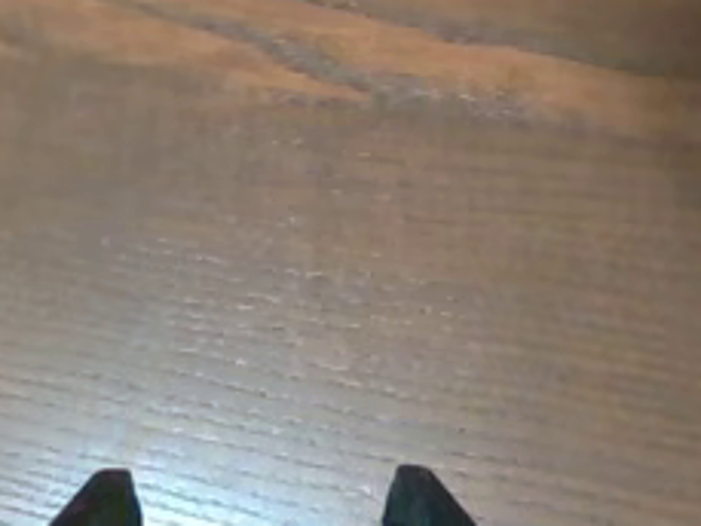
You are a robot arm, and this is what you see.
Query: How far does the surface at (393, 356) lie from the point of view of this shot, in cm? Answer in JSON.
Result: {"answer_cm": 26.8}
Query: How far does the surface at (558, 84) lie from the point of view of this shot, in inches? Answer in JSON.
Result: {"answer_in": 10.4}
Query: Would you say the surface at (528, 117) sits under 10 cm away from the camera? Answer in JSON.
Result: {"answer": false}
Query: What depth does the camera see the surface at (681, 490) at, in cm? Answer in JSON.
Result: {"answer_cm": 25.8}
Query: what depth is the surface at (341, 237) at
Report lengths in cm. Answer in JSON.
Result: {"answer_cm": 27.1}
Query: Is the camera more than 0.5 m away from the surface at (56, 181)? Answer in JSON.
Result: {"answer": false}
